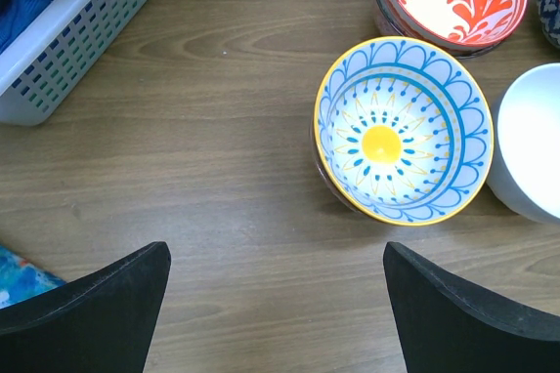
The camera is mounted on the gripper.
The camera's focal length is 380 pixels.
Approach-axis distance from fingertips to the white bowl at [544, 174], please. 130 mm.
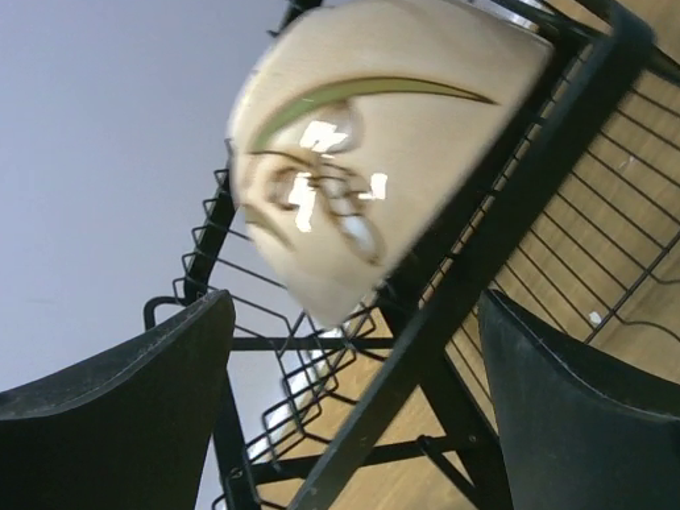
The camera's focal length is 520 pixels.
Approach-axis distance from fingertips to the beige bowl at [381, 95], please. 24 mm.
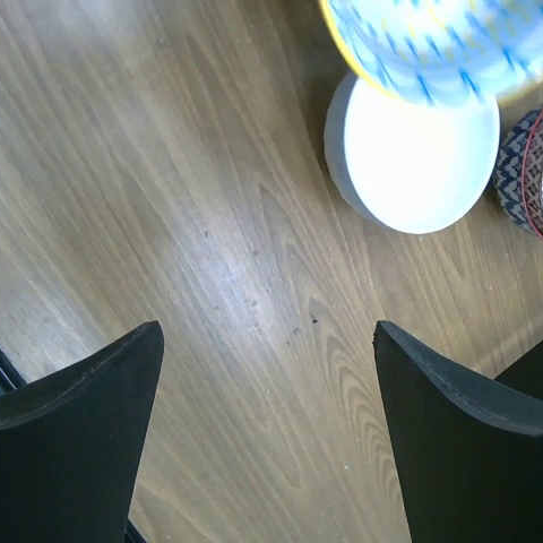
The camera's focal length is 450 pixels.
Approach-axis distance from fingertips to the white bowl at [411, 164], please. 162 mm.
